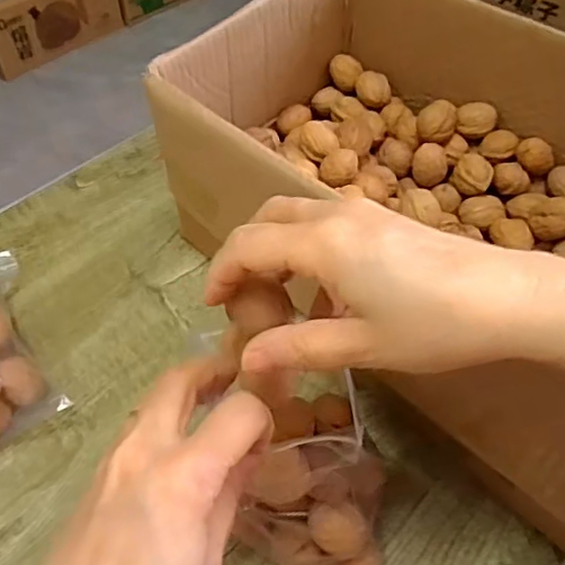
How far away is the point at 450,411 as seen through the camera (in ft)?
1.28

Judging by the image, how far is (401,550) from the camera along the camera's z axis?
1.416ft

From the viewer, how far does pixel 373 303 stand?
0.25m

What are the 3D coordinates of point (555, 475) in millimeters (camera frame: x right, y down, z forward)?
(145, 100, 355)

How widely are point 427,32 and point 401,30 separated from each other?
2.6 cm

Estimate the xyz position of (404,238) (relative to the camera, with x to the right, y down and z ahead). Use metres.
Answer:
(0.049, -0.019, 0.256)

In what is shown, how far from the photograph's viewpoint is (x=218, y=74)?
0.50m

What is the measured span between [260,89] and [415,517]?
14.39 inches

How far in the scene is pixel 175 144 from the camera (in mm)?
463

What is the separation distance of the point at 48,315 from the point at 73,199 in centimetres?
13.5

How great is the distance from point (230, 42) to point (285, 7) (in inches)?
2.53

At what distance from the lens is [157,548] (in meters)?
0.24

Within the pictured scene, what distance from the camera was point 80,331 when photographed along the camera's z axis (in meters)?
0.53

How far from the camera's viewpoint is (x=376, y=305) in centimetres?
25.2

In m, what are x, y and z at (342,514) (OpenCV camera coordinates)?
(0.034, 0.131, 0.384)

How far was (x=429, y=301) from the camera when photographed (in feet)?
0.81
